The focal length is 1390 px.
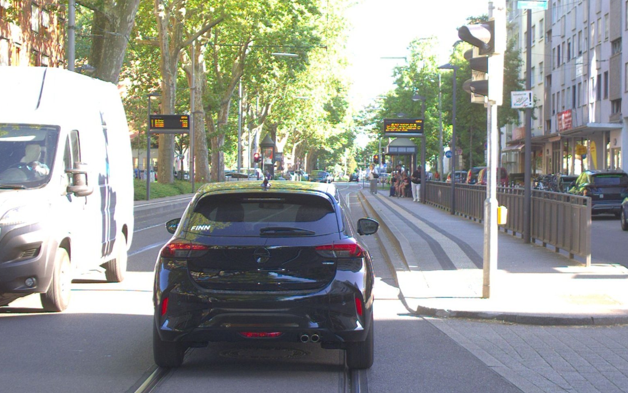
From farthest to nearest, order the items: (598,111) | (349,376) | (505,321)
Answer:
(598,111) > (505,321) > (349,376)

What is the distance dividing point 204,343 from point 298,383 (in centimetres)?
76

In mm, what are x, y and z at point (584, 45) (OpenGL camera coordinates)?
(15122, 8405, -77988)

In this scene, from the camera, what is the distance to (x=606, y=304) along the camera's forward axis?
15841 mm

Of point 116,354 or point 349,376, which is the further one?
point 116,354

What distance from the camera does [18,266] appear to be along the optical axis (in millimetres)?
14040

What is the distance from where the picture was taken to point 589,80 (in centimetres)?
7616

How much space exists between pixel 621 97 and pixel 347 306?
5877 cm

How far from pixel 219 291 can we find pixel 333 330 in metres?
0.88

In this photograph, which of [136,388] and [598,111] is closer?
[136,388]

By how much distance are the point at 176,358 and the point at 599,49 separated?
6602cm

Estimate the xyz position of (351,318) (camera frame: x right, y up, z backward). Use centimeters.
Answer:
(27, -86, -995)

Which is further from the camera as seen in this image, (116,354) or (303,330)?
(116,354)

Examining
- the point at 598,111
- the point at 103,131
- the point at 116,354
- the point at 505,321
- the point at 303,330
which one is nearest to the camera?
the point at 303,330

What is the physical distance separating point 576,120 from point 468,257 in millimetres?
51892

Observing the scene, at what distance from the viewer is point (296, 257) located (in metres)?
9.94

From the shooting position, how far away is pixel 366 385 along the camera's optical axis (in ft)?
33.5

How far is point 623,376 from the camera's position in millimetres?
10604

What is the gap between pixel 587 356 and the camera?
11688 millimetres

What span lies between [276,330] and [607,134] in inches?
2507

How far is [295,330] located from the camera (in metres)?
9.91

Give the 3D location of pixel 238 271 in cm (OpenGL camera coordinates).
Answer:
(-54, -54, -1001)

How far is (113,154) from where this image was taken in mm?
17097
